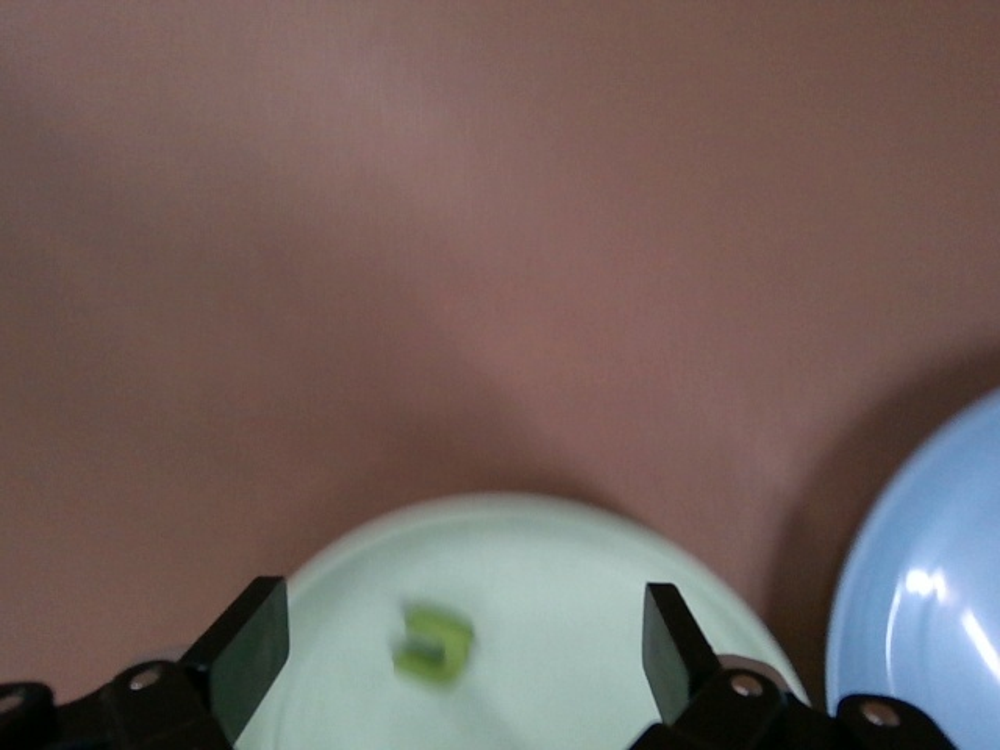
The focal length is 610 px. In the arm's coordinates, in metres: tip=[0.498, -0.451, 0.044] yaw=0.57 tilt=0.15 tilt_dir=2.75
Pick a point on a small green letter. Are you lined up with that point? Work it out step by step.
Small green letter: at (435, 646)
Going straight down, the gripper lands at: (485, 568)
Gap right in the picture ≈ -0.018 m
Gap up in the picture ≈ -0.026 m
Picture right, in the arm's axes = (cos(yaw), sin(yaw)) = (cos(0.57), sin(0.57)) = (0.842, 0.540)
Picture up, in the arm's axes = (-sin(yaw), cos(yaw)) = (-0.540, 0.842)
Move = gap right * picture right + gap up * picture up = -0.018 * (0.842, 0.540) + (-0.026) * (-0.540, 0.842) = (-0.001, -0.032) m
Target = tip + move = (0.498, -0.451) + (-0.001, -0.032) = (0.497, -0.483) m
Length of the move = sqrt((-0.001)^2 + (-0.032)^2) = 0.032 m
Lined up (within 0.02 m)? 0.032 >= 0.02, so no
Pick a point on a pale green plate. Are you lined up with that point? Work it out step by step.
Pale green plate: at (546, 547)
Going straight down, the gripper lands at: (485, 568)
Gap right in the picture ≈ 0.020 m
Gap up in the picture ≈ 0.007 m
Picture right, in the arm's axes = (cos(yaw), sin(yaw)) = (cos(0.57), sin(0.57)) = (0.842, 0.540)
Picture up, in the arm's axes = (-sin(yaw), cos(yaw)) = (-0.540, 0.842)
Move = gap right * picture right + gap up * picture up = 0.020 * (0.842, 0.540) + 0.007 * (-0.540, 0.842) = (0.013, 0.017) m
Target = tip + move = (0.498, -0.451) + (0.013, 0.017) = (0.511, -0.434) m
Length of the move = sqrt(0.013^2 + 0.017^2) = 0.021 m
Lined up (within 0.02 m)? 0.021 >= 0.02, so no
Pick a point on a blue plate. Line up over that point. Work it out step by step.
Blue plate: at (938, 580)
Going straight down, the gripper lands at: (485, 568)
Gap right in the picture ≈ 0.146 m
Gap up in the picture ≈ -0.003 m
Picture right, in the arm's axes = (cos(yaw), sin(yaw)) = (cos(0.57), sin(0.57)) = (0.842, 0.540)
Picture up, in the arm's axes = (-sin(yaw), cos(yaw)) = (-0.540, 0.842)
Move = gap right * picture right + gap up * picture up = 0.146 * (0.842, 0.540) + (-0.003) * (-0.540, 0.842) = (0.125, 0.076) m
Target = tip + move = (0.498, -0.451) + (0.125, 0.076) = (0.623, -0.375) m
Length of the move = sqrt(0.125^2 + 0.076^2) = 0.146 m
Lined up already (within 0.02 m)? 0.146 >= 0.02, so no
